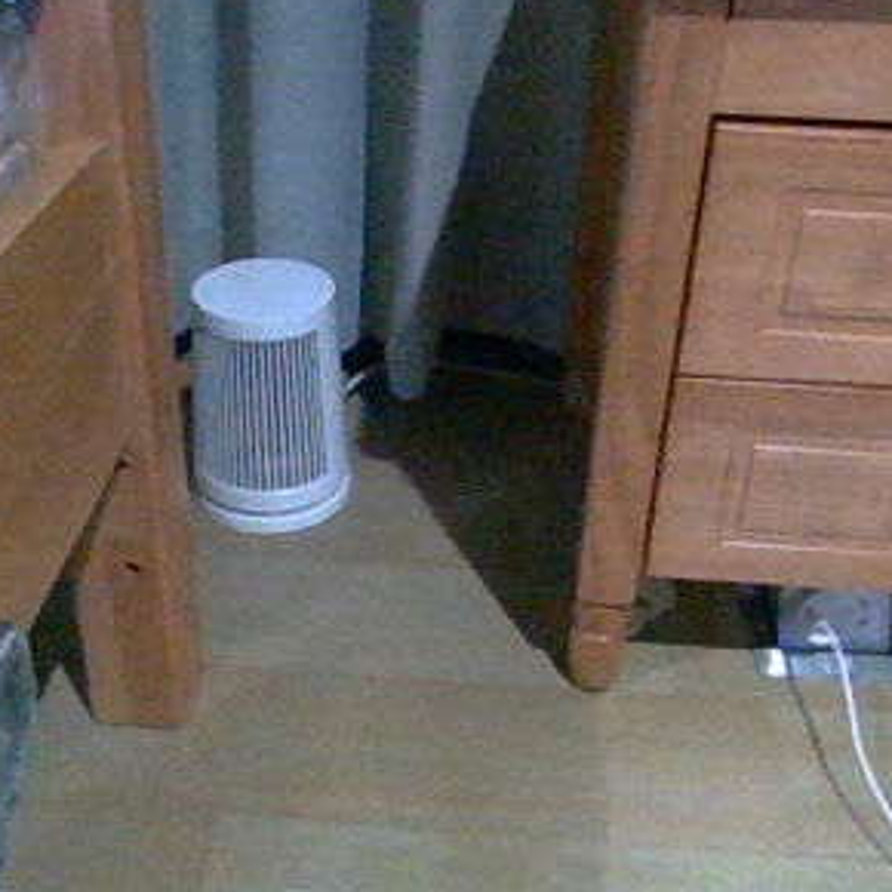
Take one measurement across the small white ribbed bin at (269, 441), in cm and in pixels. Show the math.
Physical span ≈ 20.9 cm
Edge pixels: (268, 259), (273, 530)
Apparent span = √((273 − 268)² + (530 − 259)²) = 271 px
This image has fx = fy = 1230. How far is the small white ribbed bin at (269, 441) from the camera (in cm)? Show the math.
Distance from the camera = focal length × physical span / apparent span = 1230 × 20.9 / 271 = 94.9 cm
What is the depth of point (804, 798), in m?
0.77
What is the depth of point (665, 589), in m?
0.93
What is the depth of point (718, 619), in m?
0.90
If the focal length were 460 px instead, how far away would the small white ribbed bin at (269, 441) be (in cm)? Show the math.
Distance from the camera = focal length × physical span / apparent span = 460 × 20.9 / 271 = 35.5 cm
